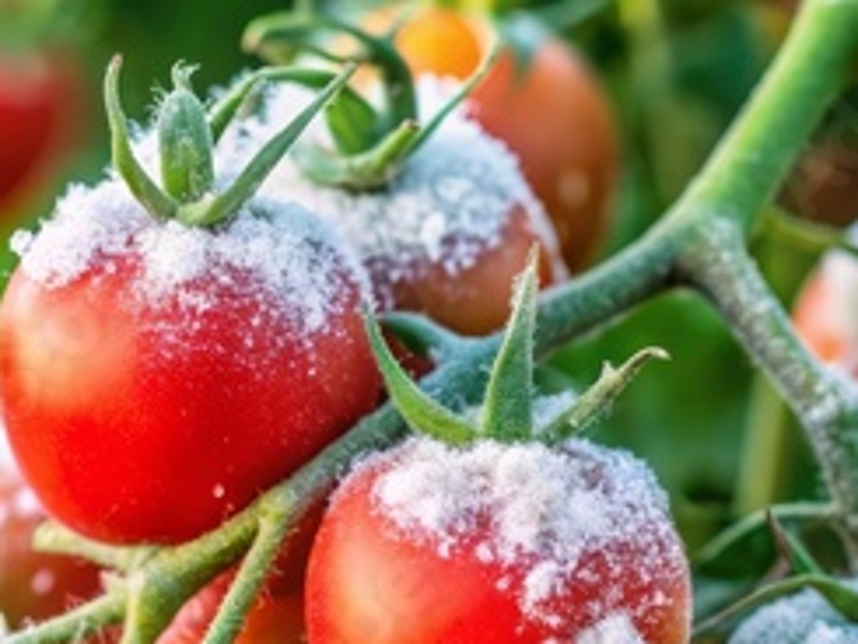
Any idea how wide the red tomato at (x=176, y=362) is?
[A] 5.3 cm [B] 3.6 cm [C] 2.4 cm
A
